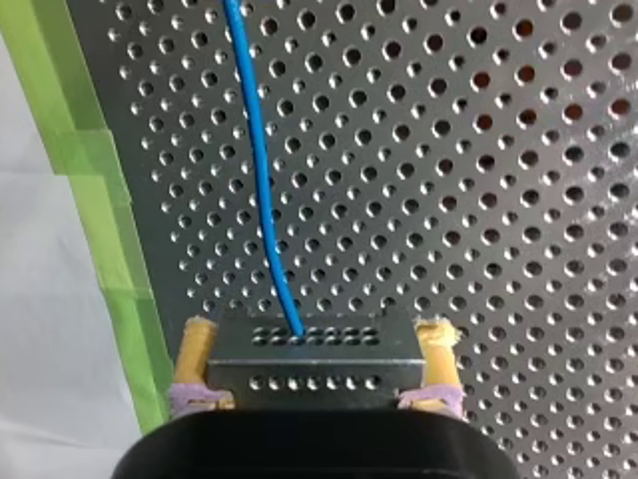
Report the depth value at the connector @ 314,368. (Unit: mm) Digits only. 111
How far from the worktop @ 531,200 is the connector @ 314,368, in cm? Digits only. 23.3
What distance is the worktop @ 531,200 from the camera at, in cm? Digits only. 31.1
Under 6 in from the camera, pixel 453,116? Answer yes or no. No.
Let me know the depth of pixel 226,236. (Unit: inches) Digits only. 14.4
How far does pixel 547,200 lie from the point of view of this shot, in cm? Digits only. 30.6
